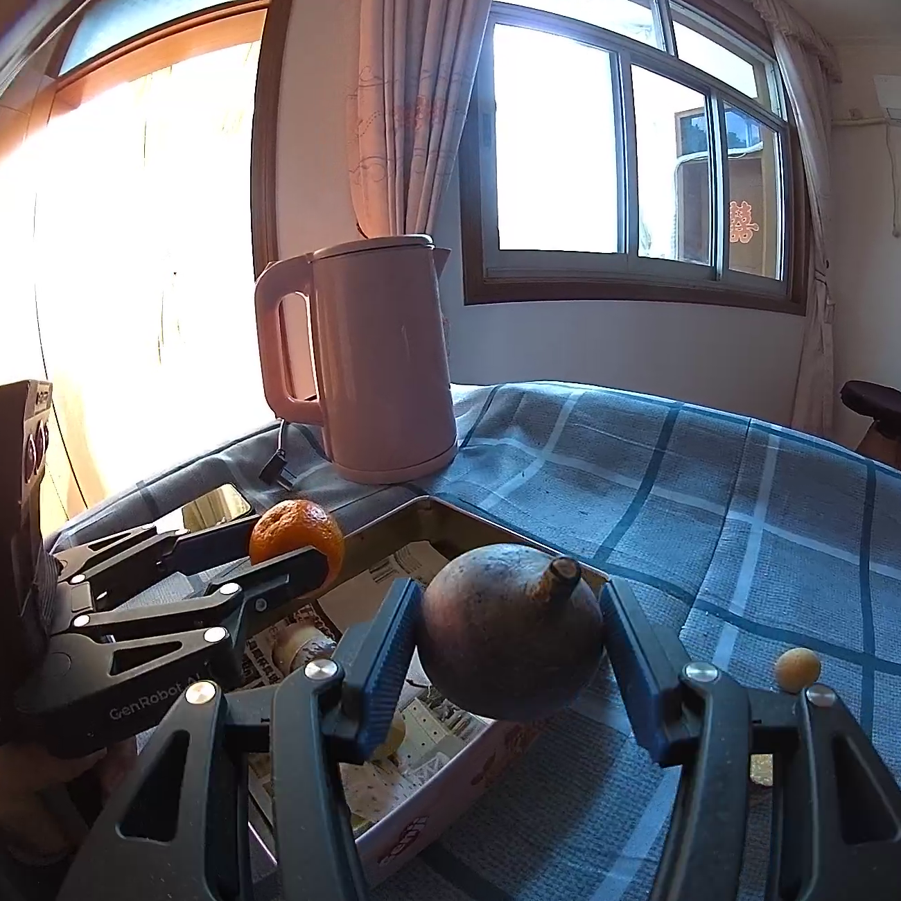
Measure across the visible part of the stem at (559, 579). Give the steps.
Actual size: about 1.1 cm
Opposite edges: (547, 599), (572, 559)
Size in pixels = sqrt((572 - 547)^2 + (599 - 559)^2) = 47 px
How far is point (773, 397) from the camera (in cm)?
188.4
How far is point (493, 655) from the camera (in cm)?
9.2
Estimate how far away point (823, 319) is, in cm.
166.4
